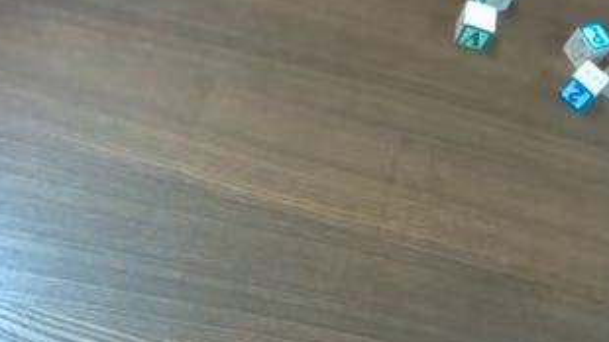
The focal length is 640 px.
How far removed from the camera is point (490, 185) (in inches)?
21.18

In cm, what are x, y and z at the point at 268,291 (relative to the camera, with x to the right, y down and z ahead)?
(-2.5, 8.8, 46.2)

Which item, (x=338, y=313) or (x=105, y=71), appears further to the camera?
(x=105, y=71)

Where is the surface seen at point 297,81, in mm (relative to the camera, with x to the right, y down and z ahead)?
(-4, -75, 561)

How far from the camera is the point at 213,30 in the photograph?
574 mm

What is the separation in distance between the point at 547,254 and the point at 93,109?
38.1 centimetres

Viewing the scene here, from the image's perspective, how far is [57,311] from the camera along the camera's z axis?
437mm

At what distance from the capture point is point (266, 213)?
0.494 m

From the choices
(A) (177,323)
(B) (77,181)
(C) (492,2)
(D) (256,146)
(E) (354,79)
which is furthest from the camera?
(C) (492,2)

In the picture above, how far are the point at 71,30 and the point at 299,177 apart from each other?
0.220 m

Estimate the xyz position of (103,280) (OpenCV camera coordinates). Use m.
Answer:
(-0.137, 0.076, 0.451)

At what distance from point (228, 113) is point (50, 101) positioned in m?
0.133

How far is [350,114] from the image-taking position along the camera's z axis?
21.72 inches

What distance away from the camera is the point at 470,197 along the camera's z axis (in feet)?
1.735

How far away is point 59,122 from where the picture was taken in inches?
19.98

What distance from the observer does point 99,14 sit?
564mm

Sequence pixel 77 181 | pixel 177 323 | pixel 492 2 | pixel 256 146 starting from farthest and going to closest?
1. pixel 492 2
2. pixel 256 146
3. pixel 77 181
4. pixel 177 323

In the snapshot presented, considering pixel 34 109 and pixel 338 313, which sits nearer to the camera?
pixel 338 313

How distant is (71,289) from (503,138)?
0.374 meters

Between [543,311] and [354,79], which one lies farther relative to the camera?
[354,79]

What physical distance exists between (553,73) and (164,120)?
368 millimetres

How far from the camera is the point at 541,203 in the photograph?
0.536m

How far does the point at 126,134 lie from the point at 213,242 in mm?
111
